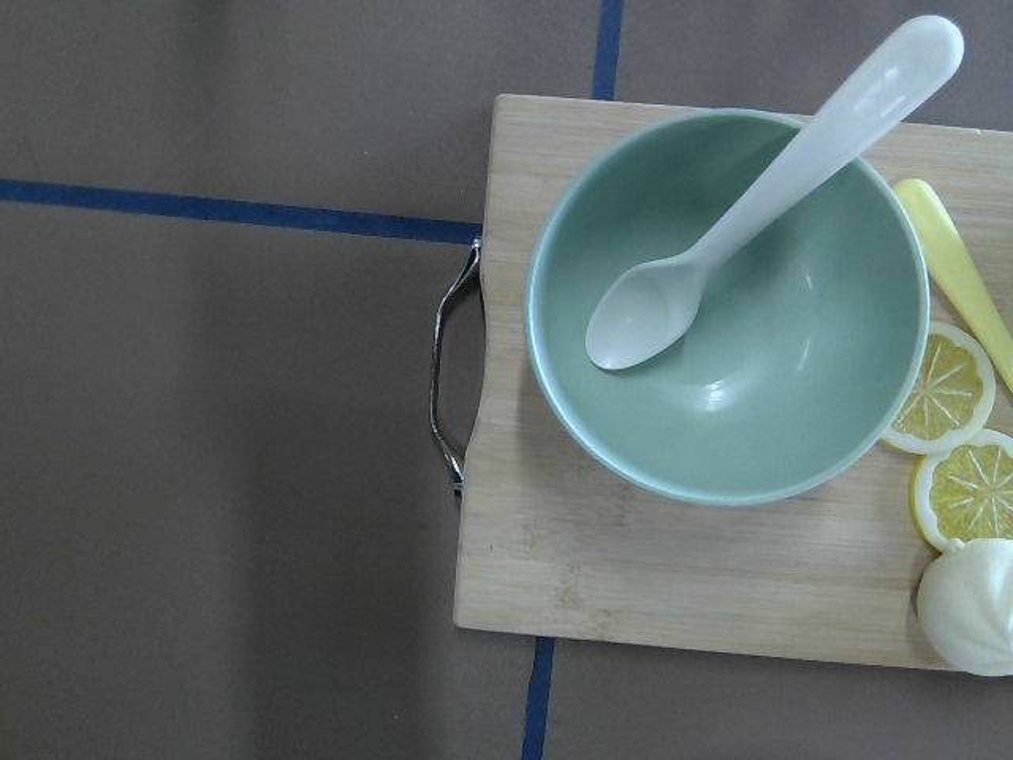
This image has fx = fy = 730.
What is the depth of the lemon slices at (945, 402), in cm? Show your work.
Real span ≈ 5.4 cm
Endpoints: (923, 453), (974, 340)
Span in pixels = √((974 − 923)² + (453 − 340)²) = 124 px
Distance = focal length × real span ÷ span in pixels = 730 × 5.4 ÷ 124 = 31.8 cm
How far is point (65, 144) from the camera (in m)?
0.34
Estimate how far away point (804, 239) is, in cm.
28.0
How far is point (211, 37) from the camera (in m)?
0.34
